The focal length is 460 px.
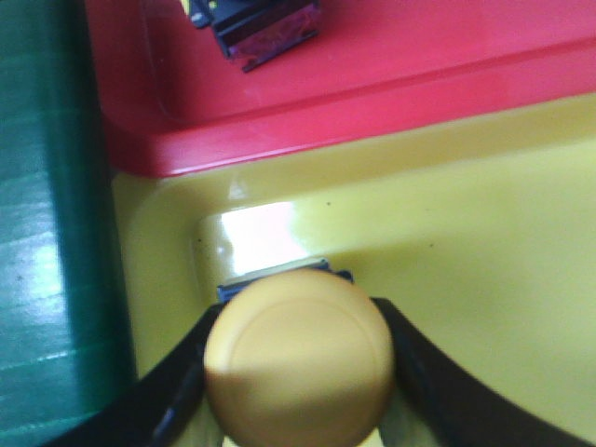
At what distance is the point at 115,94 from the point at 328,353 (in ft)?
0.392

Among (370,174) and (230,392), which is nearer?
(230,392)

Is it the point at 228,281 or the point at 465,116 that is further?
the point at 228,281

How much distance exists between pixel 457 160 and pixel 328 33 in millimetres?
69

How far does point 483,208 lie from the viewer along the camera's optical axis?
6.73 inches

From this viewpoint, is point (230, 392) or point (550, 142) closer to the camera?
point (230, 392)

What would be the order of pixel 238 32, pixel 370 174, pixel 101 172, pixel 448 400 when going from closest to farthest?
pixel 448 400, pixel 101 172, pixel 238 32, pixel 370 174

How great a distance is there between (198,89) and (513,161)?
0.403ft

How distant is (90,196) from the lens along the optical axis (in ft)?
0.394

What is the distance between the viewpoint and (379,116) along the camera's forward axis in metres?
0.145

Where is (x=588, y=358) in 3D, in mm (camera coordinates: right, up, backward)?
(105, -52, -165)

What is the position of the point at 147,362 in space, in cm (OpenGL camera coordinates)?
(-4.4, -4.5, -13.8)

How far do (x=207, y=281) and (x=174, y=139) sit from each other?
58mm

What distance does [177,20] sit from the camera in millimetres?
184

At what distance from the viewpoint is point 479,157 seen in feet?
0.557

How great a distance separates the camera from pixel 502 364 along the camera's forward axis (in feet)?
0.552

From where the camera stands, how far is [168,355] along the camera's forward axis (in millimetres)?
89

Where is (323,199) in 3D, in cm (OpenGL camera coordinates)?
(1.1, 0.5, -17.6)

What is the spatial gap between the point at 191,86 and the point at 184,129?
1.49 inches

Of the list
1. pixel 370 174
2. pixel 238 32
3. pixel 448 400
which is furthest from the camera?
pixel 370 174

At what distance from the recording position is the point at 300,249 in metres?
0.176

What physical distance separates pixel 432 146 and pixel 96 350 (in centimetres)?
11.9

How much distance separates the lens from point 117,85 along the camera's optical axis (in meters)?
0.160
